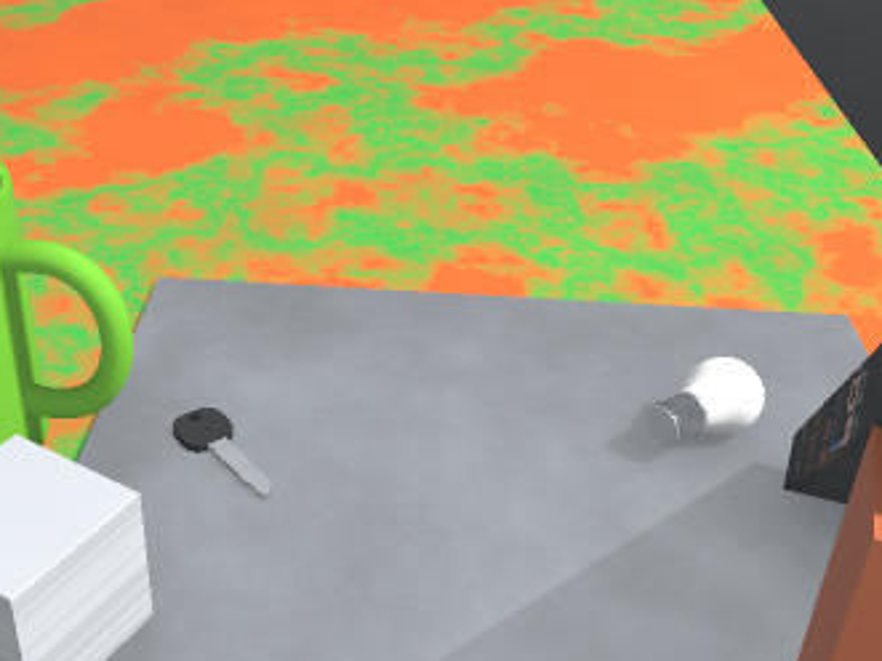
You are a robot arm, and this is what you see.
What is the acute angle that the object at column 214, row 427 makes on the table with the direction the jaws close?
54°

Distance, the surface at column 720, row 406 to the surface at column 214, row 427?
17cm

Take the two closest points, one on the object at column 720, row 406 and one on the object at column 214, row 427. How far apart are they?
12cm

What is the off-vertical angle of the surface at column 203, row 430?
89°

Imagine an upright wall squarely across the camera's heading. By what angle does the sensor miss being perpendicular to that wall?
57°

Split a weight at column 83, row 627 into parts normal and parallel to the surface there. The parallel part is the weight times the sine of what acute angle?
90°

